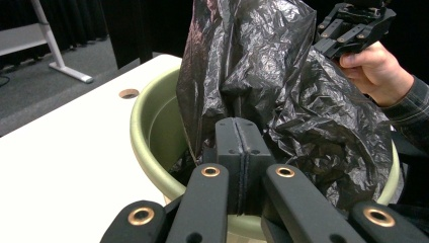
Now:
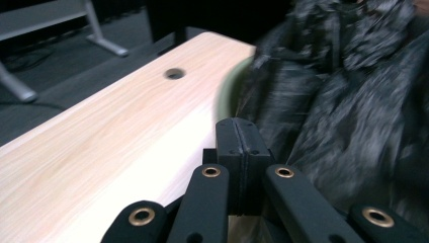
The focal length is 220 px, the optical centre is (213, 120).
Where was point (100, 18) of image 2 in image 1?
[62, 46]
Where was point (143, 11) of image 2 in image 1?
[108, 39]
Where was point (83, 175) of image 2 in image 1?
[19, 200]
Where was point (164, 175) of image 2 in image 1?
[110, 192]
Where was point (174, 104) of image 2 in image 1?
[126, 122]
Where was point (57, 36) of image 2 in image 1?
[14, 65]
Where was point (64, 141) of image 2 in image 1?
[0, 166]
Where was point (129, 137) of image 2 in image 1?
[75, 157]
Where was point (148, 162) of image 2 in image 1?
[94, 180]
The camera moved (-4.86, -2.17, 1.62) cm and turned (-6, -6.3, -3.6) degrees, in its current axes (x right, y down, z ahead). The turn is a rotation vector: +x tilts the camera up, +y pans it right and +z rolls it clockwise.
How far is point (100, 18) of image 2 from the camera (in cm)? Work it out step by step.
Same point in image 1: (62, 46)
Lens distortion: small
With the camera's turn undone = (62, 46) rotated by (6, 6.3, 3.6) degrees = (95, 17)
Parallax in x = 95 − 100 = -5 px, too small to triangulate
Estimated depth ≈ 214.3 cm
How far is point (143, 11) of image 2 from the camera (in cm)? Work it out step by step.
Same point in image 1: (108, 39)
Lens distortion: small
With the camera's turn undone = (108, 39) rotated by (6, 6.3, 3.6) degrees = (138, 10)
Parallax in x = 138 − 143 = -5 px, too small to triangulate
Estimated depth ≈ 243.0 cm
